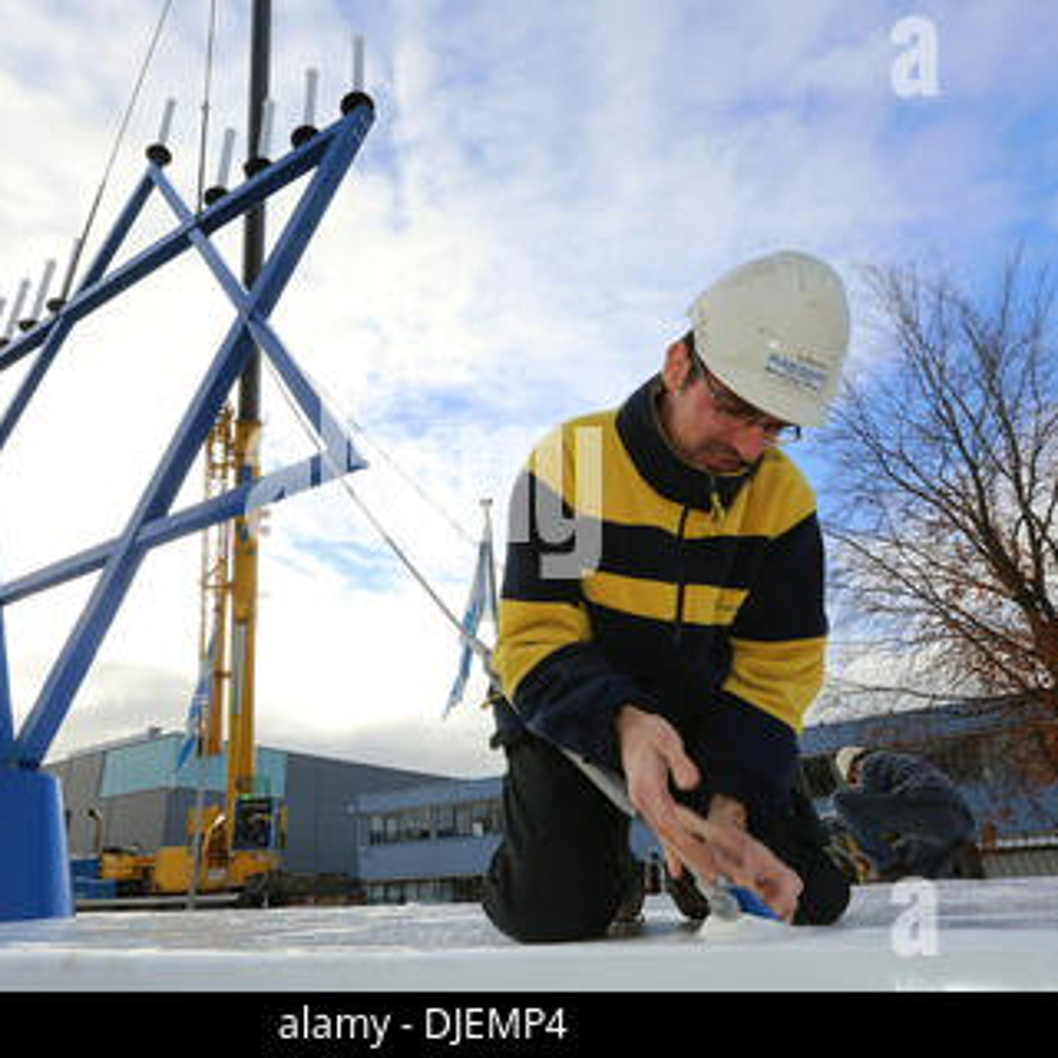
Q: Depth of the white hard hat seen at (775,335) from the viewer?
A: ~1.55 metres
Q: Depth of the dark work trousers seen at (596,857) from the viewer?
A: ~1.80 metres
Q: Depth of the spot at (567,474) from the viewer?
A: ~1.81 metres
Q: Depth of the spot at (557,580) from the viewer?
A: ~1.75 metres
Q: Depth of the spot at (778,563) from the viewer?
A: ~1.90 metres
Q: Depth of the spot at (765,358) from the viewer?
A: ~1.55 metres
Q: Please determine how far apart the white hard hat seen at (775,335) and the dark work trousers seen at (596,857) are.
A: ~0.90 metres
